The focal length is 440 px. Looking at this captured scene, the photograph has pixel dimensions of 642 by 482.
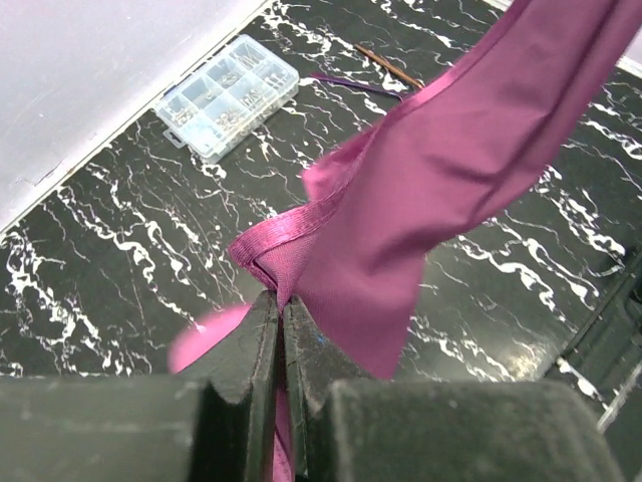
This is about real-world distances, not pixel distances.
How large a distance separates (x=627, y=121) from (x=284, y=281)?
724mm

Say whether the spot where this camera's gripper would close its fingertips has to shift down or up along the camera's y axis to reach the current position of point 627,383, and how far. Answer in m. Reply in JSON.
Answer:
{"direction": "down", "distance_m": 0.147}

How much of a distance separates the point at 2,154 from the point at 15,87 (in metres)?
0.10

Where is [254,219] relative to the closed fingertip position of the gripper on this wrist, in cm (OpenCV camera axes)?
(-8.4, -5.1, 48.2)

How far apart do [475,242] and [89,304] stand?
545 millimetres

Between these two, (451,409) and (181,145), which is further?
(181,145)

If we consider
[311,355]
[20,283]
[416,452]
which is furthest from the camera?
[20,283]

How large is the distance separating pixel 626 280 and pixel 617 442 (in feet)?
0.65

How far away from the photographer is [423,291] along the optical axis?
22.88 inches

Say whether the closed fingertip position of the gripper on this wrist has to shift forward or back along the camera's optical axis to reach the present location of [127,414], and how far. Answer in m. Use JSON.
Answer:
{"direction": "back", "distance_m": 0.118}

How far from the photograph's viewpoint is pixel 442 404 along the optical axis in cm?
3.3

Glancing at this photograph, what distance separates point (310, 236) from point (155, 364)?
1.621ft

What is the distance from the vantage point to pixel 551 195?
626 mm

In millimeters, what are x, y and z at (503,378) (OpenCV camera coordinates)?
(219, 166, 538)

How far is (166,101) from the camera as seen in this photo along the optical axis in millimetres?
675

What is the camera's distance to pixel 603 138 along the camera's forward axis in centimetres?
65.7

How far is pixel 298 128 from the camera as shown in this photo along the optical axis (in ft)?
2.25

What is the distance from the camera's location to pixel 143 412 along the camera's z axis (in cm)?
3.1

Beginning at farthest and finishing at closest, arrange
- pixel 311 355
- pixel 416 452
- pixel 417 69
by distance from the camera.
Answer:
pixel 417 69 → pixel 311 355 → pixel 416 452

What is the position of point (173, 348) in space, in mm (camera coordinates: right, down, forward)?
(-198, 144, 564)

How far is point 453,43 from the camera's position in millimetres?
736

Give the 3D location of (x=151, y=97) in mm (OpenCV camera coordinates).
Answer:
(-291, -246, 725)

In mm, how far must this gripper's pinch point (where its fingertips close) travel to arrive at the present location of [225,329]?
450

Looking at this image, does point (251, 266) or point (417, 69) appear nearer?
point (251, 266)

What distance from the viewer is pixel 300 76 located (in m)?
0.73

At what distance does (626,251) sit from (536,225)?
113 millimetres
